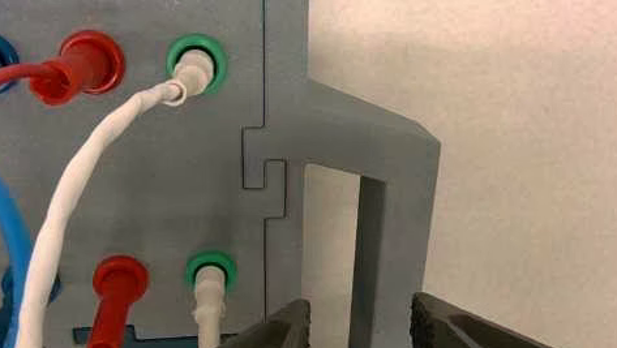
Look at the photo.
proximity winner the spot at pixel (183,125) vs the spot at pixel (596,286): The spot at pixel (183,125)
the spot at pixel (209,9) distance from lens: 13 centimetres
est. distance the spot at pixel (596,286) to the spot at pixel (209,41): 26 centimetres
camera-to-spot at pixel (393,54) distance: 23 centimetres
lens-to-spot at pixel (358,149) distance: 15 centimetres
the spot at pixel (338,81) z distance from camera: 23 centimetres
measured depth of the spot at pixel (209,41): 13 centimetres
d(the spot at pixel (209,9), the spot at pixel (183,125)): 3 centimetres
